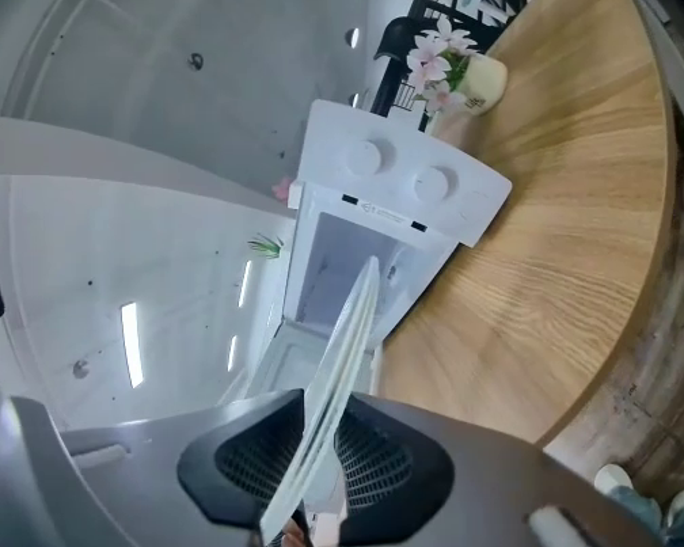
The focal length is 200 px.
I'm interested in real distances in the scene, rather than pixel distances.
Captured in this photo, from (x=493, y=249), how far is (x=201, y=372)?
5.680 m

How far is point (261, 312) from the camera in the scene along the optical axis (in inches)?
206.76

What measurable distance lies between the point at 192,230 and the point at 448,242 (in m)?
3.850

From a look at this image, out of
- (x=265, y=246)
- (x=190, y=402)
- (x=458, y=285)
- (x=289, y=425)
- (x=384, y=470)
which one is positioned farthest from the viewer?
(x=190, y=402)

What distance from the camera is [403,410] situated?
0.075 metres

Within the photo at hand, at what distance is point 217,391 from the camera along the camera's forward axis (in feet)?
14.904

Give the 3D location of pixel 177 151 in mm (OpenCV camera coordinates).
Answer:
(-1838, -1458, 1779)

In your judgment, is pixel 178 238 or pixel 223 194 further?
pixel 178 238

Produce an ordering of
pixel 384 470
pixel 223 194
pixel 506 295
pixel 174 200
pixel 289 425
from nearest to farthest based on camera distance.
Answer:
pixel 384 470, pixel 289 425, pixel 506 295, pixel 223 194, pixel 174 200

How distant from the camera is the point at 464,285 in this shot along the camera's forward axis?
10.39 inches

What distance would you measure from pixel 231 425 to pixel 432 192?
0.843 ft

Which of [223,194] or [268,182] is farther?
[268,182]

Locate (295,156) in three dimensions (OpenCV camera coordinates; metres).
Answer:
(-1.034, -2.714, 4.398)

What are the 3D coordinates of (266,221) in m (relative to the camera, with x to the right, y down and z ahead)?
(-1.880, -1.329, 4.954)

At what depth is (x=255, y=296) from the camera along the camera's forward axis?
5237 mm

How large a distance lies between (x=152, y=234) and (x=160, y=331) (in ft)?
5.462

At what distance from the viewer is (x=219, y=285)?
4.137 metres

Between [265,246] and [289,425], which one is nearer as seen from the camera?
[289,425]

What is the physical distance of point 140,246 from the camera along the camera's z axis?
6.681 ft

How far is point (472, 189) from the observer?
20.9 centimetres

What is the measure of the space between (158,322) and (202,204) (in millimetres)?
2142

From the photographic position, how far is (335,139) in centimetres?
20.8

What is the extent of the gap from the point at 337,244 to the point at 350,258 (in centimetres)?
6.2
